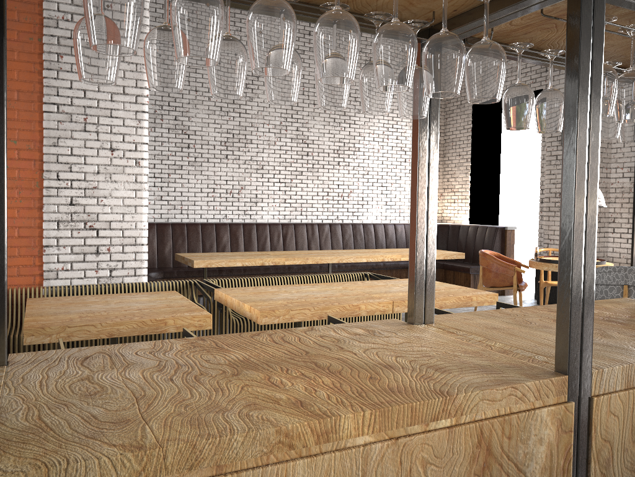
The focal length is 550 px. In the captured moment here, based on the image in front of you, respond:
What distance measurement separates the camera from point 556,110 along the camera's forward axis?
181 cm

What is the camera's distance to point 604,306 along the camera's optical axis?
2.18m

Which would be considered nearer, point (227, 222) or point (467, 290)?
point (467, 290)

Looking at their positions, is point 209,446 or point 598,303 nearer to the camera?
point 209,446

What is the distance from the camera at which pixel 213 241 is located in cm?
829

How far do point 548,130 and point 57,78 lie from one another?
4.07 metres

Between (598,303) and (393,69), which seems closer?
(393,69)

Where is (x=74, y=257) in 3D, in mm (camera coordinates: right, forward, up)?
(-2045, 4632, -254)

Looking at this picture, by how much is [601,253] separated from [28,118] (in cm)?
718

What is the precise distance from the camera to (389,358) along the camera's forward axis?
54.0 inches

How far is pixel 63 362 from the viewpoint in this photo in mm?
1283

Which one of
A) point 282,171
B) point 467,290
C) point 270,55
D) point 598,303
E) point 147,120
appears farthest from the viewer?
point 282,171

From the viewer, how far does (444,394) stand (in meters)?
1.11

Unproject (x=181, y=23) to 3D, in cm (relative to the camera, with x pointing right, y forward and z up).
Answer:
(-24, 98, 36)

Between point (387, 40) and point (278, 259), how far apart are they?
586 centimetres

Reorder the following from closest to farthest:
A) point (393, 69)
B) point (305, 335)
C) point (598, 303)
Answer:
point (393, 69) < point (305, 335) < point (598, 303)

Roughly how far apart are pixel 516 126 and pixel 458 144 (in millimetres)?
9053

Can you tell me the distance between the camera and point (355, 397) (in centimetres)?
108

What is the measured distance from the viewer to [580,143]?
48.8 inches

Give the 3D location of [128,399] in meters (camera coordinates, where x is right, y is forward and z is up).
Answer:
(-0.36, 1.05, -0.33)

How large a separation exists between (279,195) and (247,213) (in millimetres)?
664

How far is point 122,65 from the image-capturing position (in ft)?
15.6

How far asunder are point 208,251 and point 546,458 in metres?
7.33
